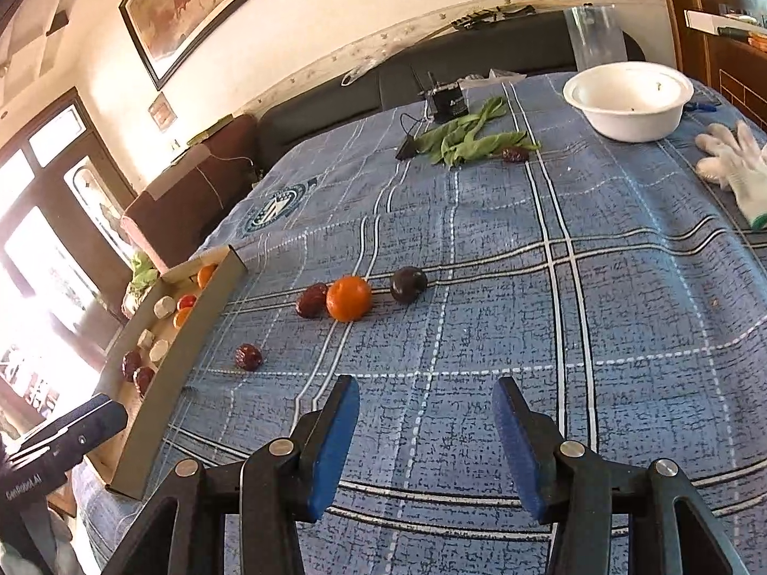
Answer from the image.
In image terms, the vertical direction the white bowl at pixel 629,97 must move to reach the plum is down.
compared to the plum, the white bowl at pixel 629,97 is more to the right in this shot.
